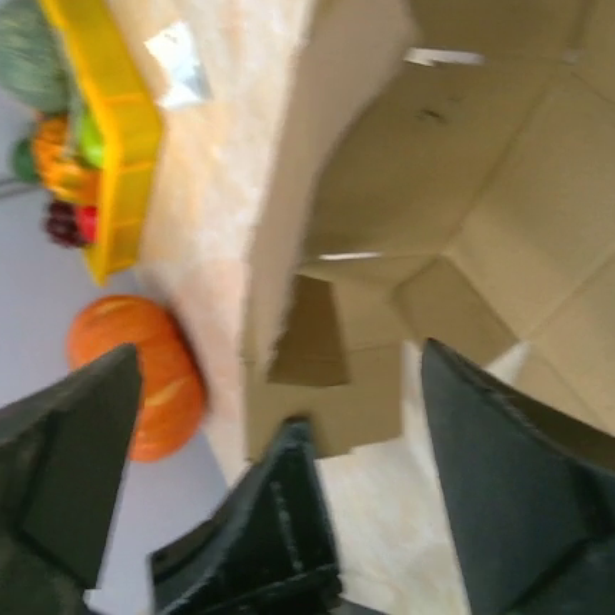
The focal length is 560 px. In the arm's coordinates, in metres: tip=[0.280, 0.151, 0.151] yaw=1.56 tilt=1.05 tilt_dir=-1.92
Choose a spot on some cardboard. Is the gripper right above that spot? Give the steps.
Cardboard: at (504, 200)
Spot straight below the gripper: (594, 228)
Error right in the picture ≈ -0.041 m
Error up in the picture ≈ -0.005 m, after correcting for the viewing angle (in raw pixels, the point is above the landing spot)
Picture right, in the arm's axes = (cos(yaw), sin(yaw)) = (cos(1.56), sin(1.56)) = (0.011, 1.000)
Picture up, in the arm's axes = (-sin(yaw), cos(yaw)) = (-1.000, 0.011)
Move = error right × picture right + error up × picture up = -0.041 × (0.011, 1.000) + (-0.005) × (-1.000, 0.011) = (0.005, -0.041) m
Goal = tip + move = (0.280, 0.151) + (0.005, -0.041) = (0.285, 0.110) m
Distance to move = √(0.005² + (-0.041)²) = 0.041 m
Lined up (within 0.02 m)? 0.041 ≥ 0.02, so no
